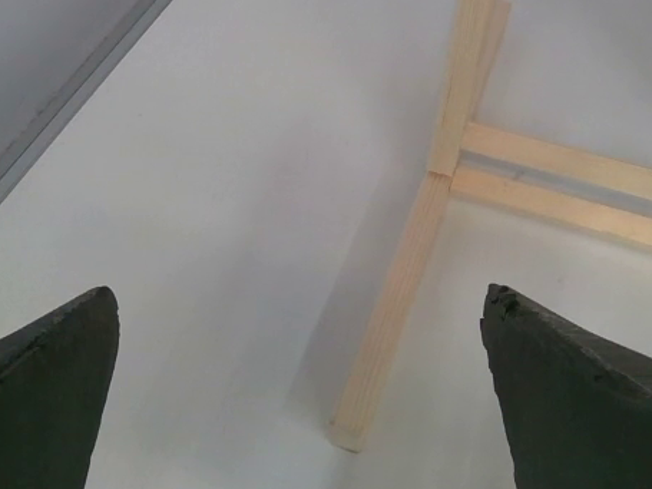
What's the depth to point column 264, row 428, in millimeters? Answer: 243 mm
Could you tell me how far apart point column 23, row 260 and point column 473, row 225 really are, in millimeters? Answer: 215 mm
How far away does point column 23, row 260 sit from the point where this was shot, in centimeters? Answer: 28.7 cm
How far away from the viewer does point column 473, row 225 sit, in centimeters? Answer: 29.9 cm
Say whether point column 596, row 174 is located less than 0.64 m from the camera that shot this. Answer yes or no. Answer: yes
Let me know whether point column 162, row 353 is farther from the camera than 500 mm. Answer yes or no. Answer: no
